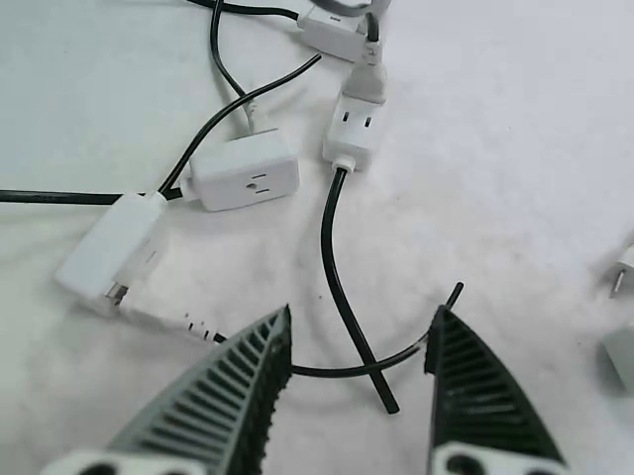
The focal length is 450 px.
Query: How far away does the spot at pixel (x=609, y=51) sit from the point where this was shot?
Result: That's 30.6 centimeters.
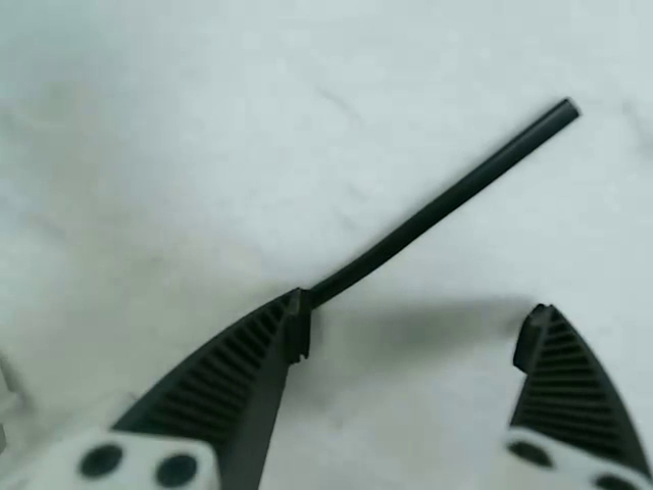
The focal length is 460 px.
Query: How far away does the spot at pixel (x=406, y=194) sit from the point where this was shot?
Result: That's 12.9 centimeters.
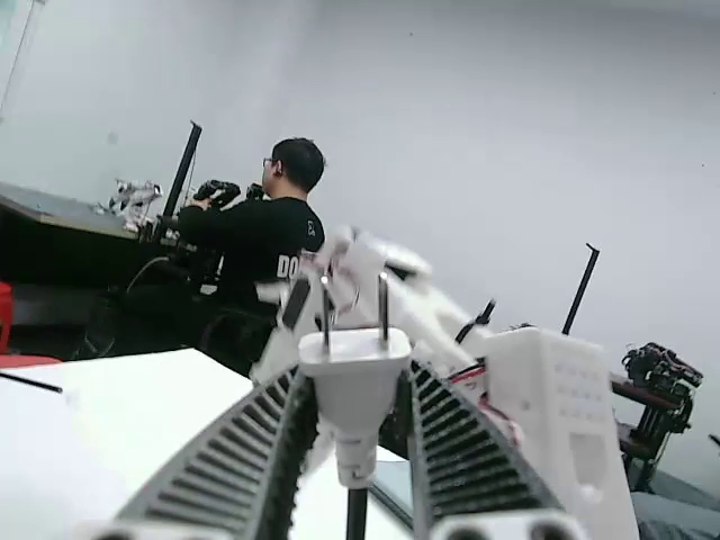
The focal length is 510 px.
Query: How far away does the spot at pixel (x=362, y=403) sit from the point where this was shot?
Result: That's 12.0 centimeters.
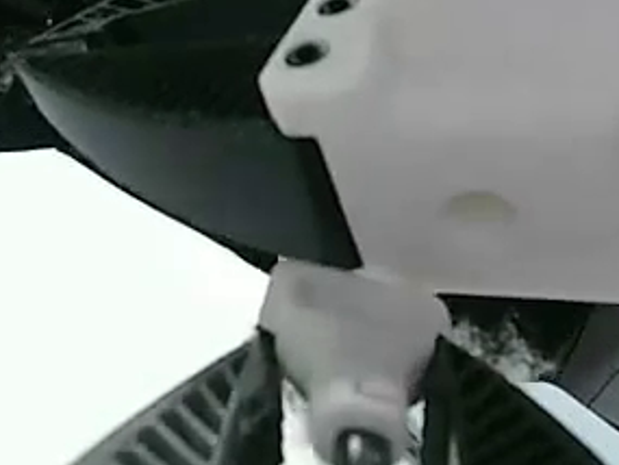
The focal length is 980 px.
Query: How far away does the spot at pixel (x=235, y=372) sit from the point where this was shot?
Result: That's 11.7 centimeters.
